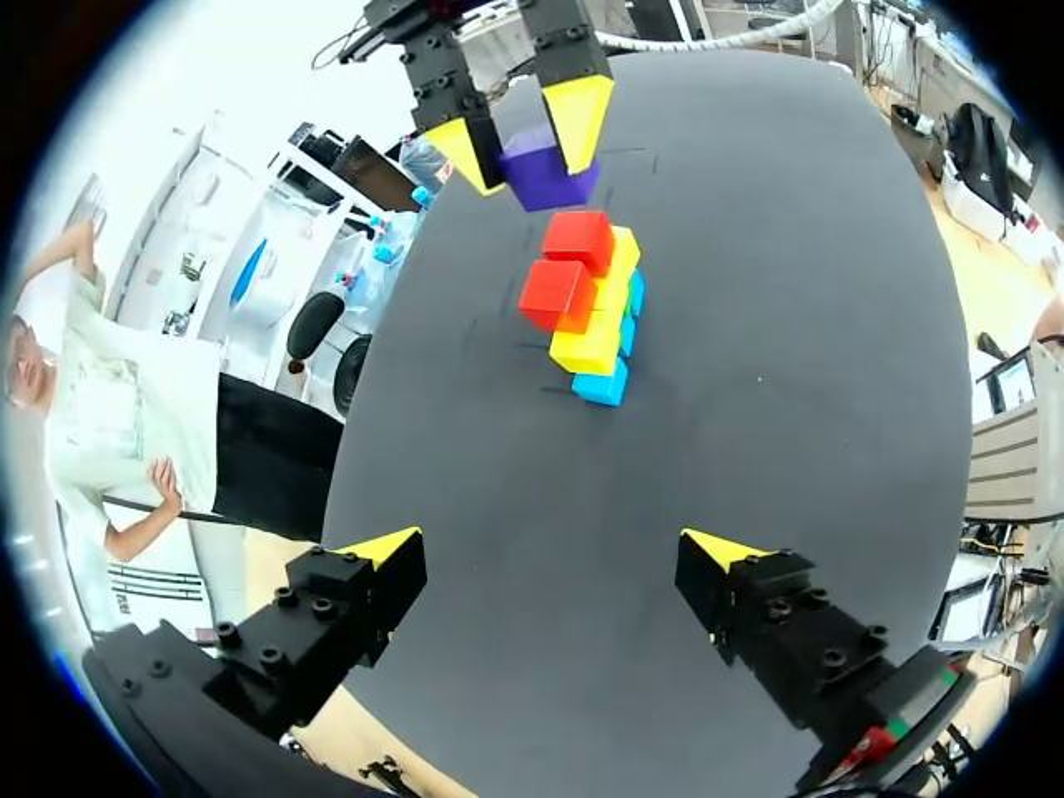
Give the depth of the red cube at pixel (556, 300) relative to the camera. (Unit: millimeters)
171 millimeters.

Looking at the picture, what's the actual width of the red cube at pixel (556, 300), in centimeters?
3.7 centimeters.

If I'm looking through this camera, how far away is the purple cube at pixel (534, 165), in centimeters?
11.3 centimeters.

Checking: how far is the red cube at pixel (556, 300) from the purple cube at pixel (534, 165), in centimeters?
7.1 centimeters.

